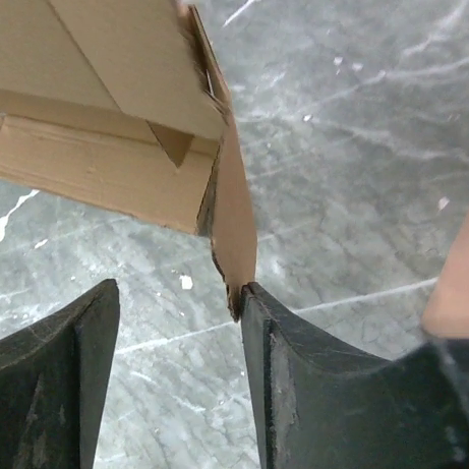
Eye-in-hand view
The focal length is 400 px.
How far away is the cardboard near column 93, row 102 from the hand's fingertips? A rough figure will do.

The fingertips are 3 in from the cardboard near column 93, row 102.

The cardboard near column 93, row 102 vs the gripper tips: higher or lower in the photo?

The cardboard near column 93, row 102 is higher in the photo.

